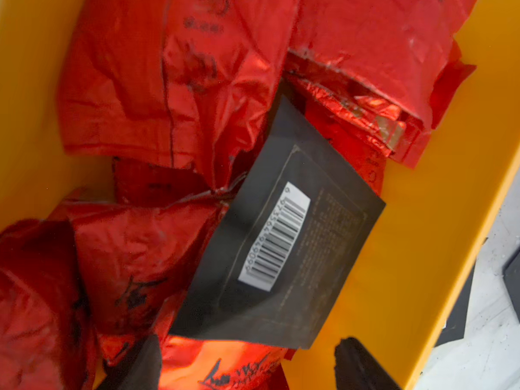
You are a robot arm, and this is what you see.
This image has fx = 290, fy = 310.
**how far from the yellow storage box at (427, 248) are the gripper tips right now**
0.086 meters

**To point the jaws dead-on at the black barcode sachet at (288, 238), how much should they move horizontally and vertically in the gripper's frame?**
0.013 meters to the right, 0.028 meters up

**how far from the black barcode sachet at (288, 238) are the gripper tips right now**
0.037 meters

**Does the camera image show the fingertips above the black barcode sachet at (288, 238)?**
no

